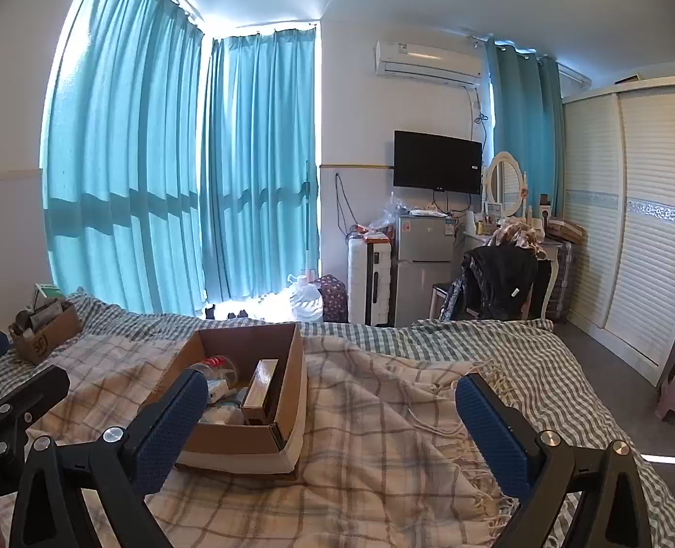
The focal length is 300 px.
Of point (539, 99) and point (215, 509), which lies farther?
point (539, 99)

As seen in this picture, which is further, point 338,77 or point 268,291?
point 268,291

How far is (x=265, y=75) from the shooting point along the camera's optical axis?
2003 millimetres

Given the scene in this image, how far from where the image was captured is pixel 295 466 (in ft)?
0.98

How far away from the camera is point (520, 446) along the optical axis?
6.2 cm

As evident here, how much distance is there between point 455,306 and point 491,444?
1315 mm

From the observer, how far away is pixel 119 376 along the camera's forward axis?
40.9 cm

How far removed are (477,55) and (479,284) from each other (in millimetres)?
2116

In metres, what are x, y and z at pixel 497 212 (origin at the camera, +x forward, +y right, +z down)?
(2.086, 1.263, -0.498)

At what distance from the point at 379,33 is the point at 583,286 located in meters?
2.68

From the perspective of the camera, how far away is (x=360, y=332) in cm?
62.0

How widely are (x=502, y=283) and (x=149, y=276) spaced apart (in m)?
1.83

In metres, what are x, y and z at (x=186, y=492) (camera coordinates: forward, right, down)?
(0.265, -0.190, 0.274)

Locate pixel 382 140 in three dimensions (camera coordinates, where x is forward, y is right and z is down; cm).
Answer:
(208.8, 34.1, -101.6)

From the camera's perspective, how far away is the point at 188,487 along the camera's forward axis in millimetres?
273

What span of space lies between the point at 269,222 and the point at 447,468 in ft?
7.42

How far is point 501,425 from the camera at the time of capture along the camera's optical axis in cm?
7.3

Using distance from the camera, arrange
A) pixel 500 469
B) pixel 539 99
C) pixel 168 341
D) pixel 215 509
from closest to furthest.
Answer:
pixel 500 469 → pixel 215 509 → pixel 168 341 → pixel 539 99

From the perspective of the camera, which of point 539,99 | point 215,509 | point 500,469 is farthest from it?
point 539,99

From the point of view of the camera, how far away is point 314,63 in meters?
1.99

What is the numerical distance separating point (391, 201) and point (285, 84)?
4.244 feet

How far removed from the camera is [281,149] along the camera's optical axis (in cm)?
220.7
